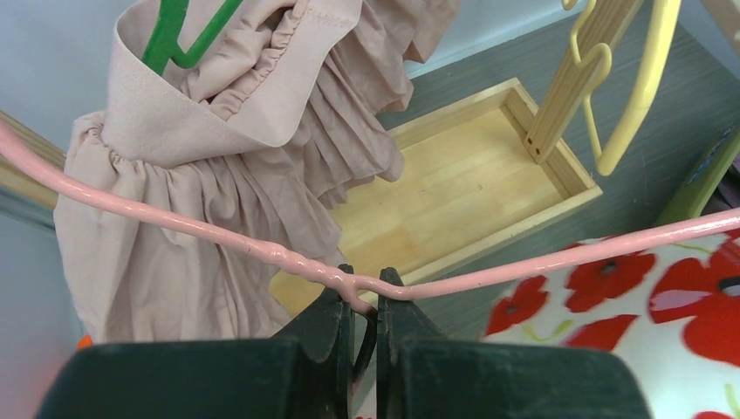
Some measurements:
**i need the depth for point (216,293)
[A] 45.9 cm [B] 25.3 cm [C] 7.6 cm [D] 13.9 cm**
B

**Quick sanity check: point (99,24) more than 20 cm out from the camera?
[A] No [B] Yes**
B

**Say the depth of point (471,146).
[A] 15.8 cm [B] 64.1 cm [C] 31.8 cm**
B

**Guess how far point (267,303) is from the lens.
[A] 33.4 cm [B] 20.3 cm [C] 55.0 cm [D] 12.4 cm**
A

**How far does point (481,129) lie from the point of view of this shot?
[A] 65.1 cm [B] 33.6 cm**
A

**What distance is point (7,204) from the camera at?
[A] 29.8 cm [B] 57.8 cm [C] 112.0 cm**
B

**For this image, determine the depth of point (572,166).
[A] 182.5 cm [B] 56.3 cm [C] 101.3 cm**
B

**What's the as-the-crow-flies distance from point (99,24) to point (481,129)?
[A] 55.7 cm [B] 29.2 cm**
A

